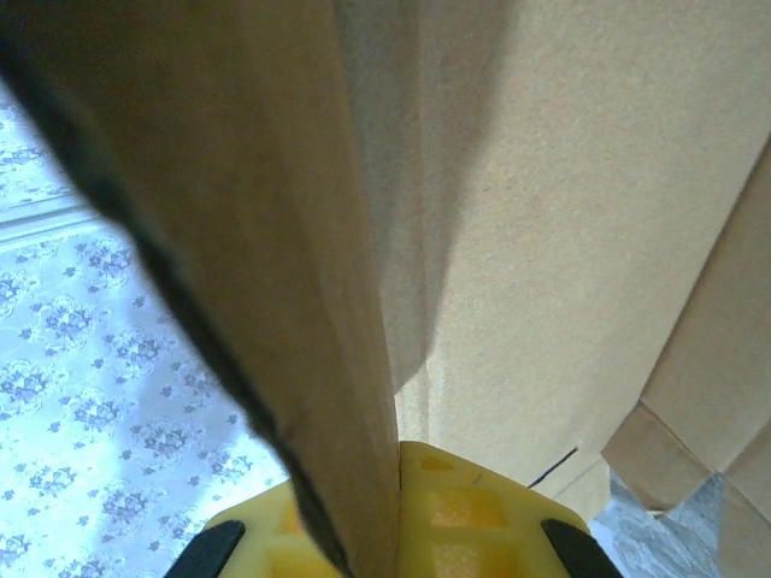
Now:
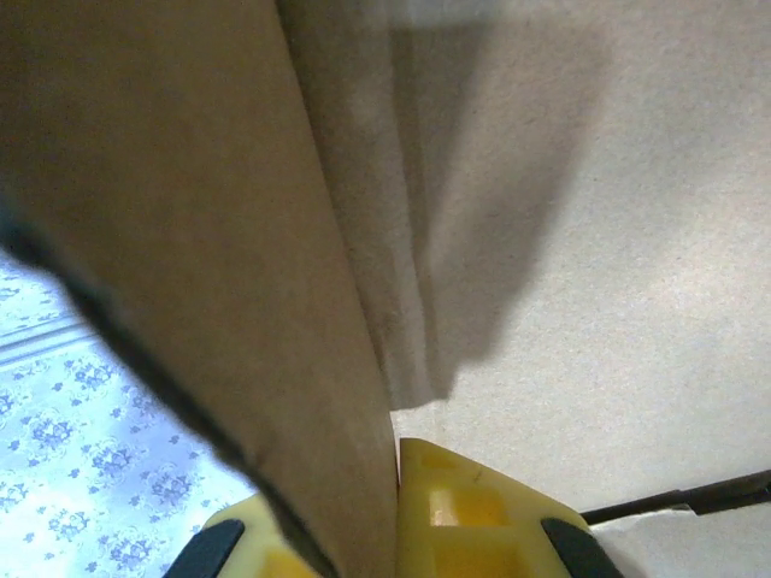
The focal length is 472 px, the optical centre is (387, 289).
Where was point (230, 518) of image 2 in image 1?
on the gripper
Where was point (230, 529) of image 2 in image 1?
on the gripper
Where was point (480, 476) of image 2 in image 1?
on the gripper
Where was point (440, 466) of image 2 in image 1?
on the gripper
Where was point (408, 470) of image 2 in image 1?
on the gripper
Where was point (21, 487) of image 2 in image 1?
out of view
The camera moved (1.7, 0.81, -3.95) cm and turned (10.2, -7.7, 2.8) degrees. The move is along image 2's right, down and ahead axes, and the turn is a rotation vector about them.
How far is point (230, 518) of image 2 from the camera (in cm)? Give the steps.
In image 1: it moves with the camera, so can't triangulate
Depth by eye ~ 6.5 cm
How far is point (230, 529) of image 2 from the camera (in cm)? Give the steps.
In image 1: it moves with the camera, so can't triangulate
Depth by eye ~ 6.2 cm
